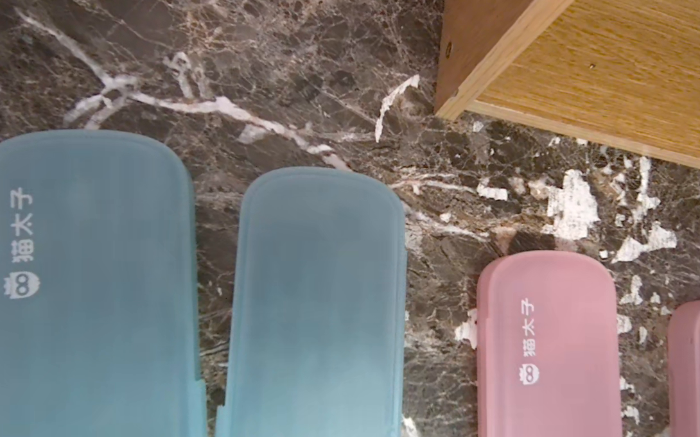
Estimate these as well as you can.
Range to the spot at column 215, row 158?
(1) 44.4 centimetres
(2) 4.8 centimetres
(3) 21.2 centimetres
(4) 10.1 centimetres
(3) 21.2 centimetres
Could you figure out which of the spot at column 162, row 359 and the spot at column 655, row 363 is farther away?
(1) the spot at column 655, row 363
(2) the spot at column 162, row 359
(1) the spot at column 655, row 363
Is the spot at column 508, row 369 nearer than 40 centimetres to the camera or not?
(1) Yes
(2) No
(1) Yes
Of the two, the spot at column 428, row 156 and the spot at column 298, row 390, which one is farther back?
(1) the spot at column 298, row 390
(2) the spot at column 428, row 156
(2) the spot at column 428, row 156
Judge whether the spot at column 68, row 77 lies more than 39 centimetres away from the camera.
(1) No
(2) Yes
(1) No
